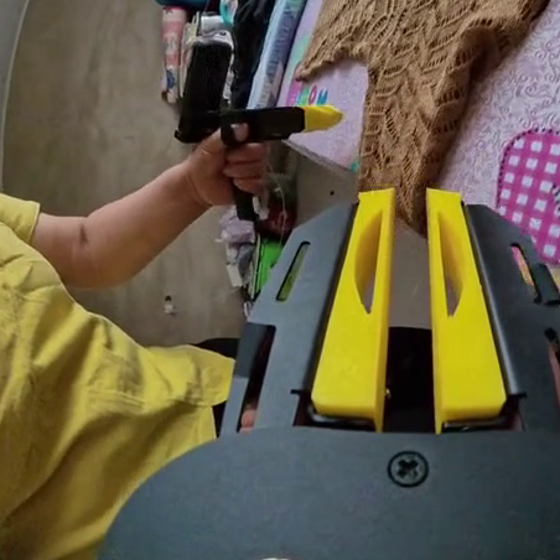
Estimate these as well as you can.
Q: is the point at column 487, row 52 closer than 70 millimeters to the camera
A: No.
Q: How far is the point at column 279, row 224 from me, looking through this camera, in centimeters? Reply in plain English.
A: The point at column 279, row 224 sits 242.3 centimeters from the camera.
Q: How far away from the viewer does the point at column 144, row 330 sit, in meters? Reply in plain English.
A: From the lens, the point at column 144, row 330 is about 2.799 meters away.
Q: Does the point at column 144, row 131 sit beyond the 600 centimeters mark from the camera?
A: No.
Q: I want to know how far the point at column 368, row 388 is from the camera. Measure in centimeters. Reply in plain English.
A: In camera coordinates, the point at column 368, row 388 has a depth of 6.7 centimeters.
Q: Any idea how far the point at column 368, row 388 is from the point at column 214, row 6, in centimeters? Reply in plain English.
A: The direct distance between the point at column 368, row 388 and the point at column 214, row 6 works out to 198.5 centimeters.
